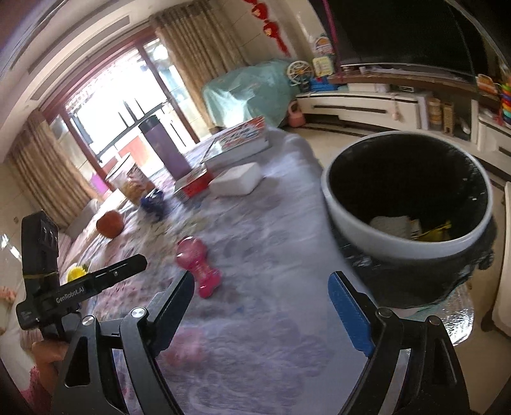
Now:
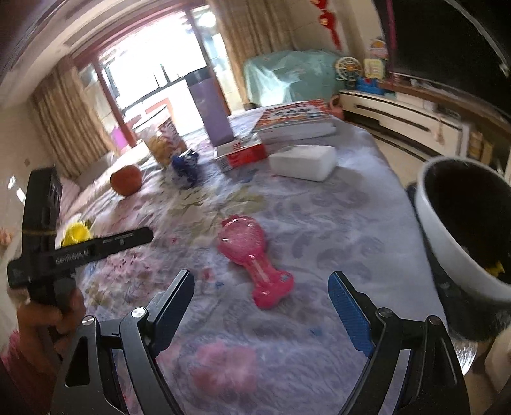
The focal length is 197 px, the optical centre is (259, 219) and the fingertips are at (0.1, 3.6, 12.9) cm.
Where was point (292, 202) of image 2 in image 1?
[225, 216]
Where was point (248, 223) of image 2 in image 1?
[193, 239]
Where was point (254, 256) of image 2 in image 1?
[197, 262]
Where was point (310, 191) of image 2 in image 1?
[238, 204]
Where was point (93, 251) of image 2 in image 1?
[88, 287]
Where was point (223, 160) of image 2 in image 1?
[180, 192]
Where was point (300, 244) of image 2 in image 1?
[229, 247]
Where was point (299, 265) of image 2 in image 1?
[228, 263]
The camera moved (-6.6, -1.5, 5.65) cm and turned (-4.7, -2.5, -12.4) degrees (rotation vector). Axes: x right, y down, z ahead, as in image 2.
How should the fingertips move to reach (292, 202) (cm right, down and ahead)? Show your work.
Match in image 1: (225, 216)
Lens distortion: small
With the camera's turn undone = (225, 216) rotated by (4.7, 2.5, 12.4) degrees = (237, 194)
Parallax in x = 237 - 292 = -55 px
Pixels from centre = 237 - 259 = -22 px
Depth = (focal length · move right - pixels from centre · move ahead) / parallax = (197 · (-6.6) - (-22) · 5.65) / (-55) = (-1300.2 - (-124.3)) / (-55) = -1175.9 / (-55) = 21.4 cm
Right of the camera = (x - centre x) · depth / focal length = (292 - 259) · 21.4 / 197 = 3.6 cm
Down from the camera = (y - centre y) · depth / focal length = (202 - 219) · 21.4 / 197 = -1.8 cm
From the fingertips = (right, down, depth) - fingertips = (3.6, -1.8, 21.4) - (0.1, 3.6, 12.9) = (3.5, -5.4, 8.5) cm
Would closing now pinch that exact spot? no
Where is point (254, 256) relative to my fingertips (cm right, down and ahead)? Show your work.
Match in image 1: (197, 262)
Lens distortion: too large to triangulate
Depth by eye ≈ 16.8 cm
Right of the camera = (x - centre x) · depth / focal length = (254 - 259) · 16.8 / 197 = -0.4 cm
Down from the camera = (y - centre y) · depth / focal length = (256 - 219) · 16.8 / 197 = 3.2 cm
From the fingertips = (right, down, depth) - fingertips = (-0.4, 3.2, 16.8) - (0.1, 3.6, 12.9) = (-0.5, -0.4, 3.9) cm
Would closing now pinch that exact spot? no
